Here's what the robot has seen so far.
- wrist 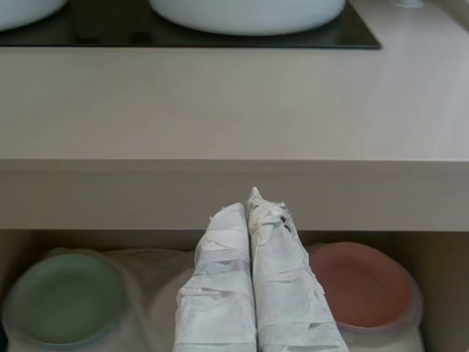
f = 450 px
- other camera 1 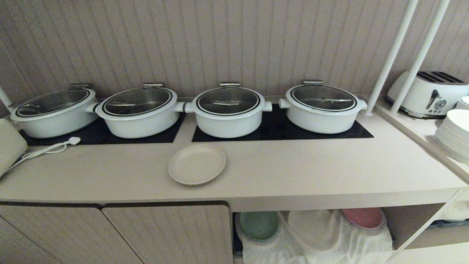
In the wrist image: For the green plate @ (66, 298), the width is eight inches.
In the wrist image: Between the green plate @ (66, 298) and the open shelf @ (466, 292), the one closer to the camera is the open shelf.
